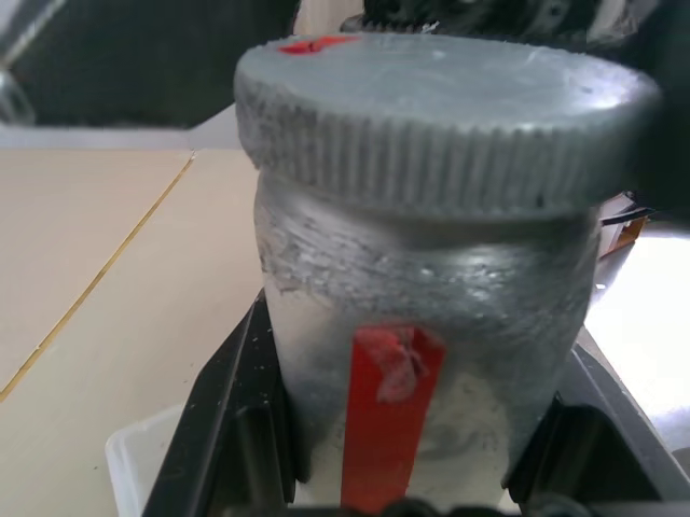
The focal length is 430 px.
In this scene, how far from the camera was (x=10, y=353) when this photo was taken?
29.6cm

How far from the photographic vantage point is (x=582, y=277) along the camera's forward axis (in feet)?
0.190

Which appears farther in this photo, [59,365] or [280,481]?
[59,365]

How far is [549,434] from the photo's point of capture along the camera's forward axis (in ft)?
0.205

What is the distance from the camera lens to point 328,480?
0.066 meters

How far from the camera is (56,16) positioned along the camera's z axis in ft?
0.192

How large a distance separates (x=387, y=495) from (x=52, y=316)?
0.357m

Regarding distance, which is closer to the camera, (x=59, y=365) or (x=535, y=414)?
(x=535, y=414)

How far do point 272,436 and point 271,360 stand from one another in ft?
0.036

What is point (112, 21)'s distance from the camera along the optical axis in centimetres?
6.5

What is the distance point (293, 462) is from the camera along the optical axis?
0.068 meters

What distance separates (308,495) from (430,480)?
2.1cm

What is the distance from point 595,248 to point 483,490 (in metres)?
0.041

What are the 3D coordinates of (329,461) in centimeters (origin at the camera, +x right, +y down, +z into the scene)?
(-0.3, 3.0, 6.3)

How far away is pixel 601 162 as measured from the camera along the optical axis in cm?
5.0

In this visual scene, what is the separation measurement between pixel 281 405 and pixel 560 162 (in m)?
0.049

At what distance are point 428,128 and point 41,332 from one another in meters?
0.364

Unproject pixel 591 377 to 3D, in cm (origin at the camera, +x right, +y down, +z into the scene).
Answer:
(3.7, 1.8, 6.4)

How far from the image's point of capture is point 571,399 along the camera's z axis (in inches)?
2.39

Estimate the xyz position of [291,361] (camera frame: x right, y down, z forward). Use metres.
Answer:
(-0.008, 0.014, 0.060)

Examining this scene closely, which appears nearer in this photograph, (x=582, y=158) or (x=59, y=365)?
(x=582, y=158)
